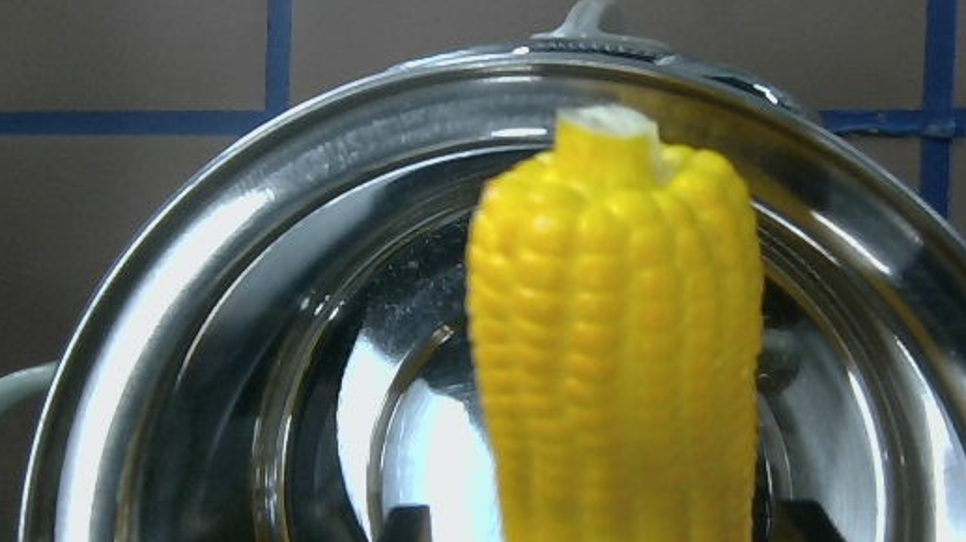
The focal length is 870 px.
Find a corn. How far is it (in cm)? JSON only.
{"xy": [615, 268], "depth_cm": 14.5}
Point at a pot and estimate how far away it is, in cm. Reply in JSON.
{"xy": [262, 389], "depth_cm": 24.9}
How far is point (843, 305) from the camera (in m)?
0.207
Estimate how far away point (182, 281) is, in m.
0.204
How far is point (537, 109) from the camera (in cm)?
18.9
